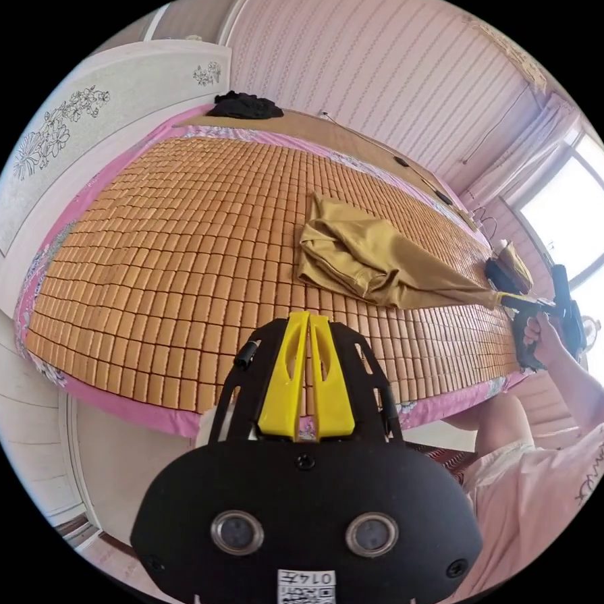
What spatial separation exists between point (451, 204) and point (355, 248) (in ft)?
4.502

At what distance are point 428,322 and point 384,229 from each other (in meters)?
0.243

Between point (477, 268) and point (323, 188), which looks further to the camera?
point (477, 268)

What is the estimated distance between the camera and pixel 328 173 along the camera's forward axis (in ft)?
1.888

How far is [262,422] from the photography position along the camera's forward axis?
5.9 centimetres

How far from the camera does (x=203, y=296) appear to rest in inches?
10.39

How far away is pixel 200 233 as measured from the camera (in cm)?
31.3

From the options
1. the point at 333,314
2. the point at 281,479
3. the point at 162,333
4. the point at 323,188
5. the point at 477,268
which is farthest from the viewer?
the point at 477,268

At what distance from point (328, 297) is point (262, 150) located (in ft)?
1.973

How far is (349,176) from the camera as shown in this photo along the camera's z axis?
621mm

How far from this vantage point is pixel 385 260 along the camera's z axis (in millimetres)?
382

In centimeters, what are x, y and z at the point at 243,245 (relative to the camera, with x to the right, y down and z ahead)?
(-10.5, -10.1, 32.6)

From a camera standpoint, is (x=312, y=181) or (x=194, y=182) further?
(x=312, y=181)

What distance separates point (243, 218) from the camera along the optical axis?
359 mm

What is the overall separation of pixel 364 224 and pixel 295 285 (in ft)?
0.766

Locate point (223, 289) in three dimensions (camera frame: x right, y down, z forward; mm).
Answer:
(-121, -19, 278)

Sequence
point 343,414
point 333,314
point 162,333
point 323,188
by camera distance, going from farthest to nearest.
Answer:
point 323,188
point 333,314
point 162,333
point 343,414

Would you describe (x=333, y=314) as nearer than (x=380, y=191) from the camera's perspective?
Yes

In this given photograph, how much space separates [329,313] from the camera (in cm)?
31.2

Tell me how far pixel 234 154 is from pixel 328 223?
1.416ft

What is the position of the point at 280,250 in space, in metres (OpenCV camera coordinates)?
(-0.041, -0.095, 0.346)

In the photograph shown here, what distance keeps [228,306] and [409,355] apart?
0.335 meters

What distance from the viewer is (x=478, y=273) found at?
658 mm
